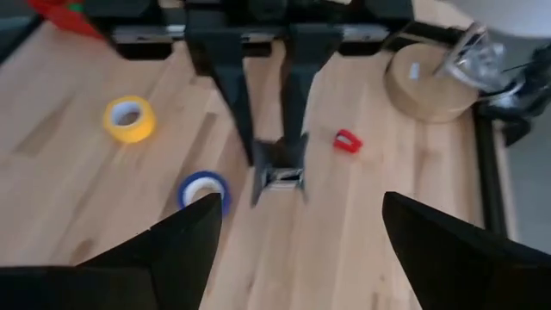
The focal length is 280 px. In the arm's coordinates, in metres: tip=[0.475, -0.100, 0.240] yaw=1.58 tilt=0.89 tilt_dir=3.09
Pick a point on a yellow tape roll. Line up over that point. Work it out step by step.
Yellow tape roll: pixel (129, 116)
Spot straight below the gripper: (273, 278)
Error right in the image ≈ -0.210 m
Error up in the image ≈ 0.206 m
Image right, in the arm's axes = (cos(yaw), sin(yaw)) = (cos(1.58), sin(1.58)) = (-0.009, 1.000)
Image up, in the arm's axes = (-sin(yaw), cos(yaw)) = (-1.000, -0.009)
Move = error right × image right + error up × image up = -0.210 × (-0.009, 1.000) + 0.206 × (-1.000, -0.009) = (-0.204, -0.212) m
Goal = tip + move = (0.475, -0.100) + (-0.204, -0.212) = (0.271, -0.312) m
Length of the move = √((-0.204)² + (-0.212)²) = 0.294 m
Lined up before the move (within 0.02 m)? 0.294 ≥ 0.02, so no
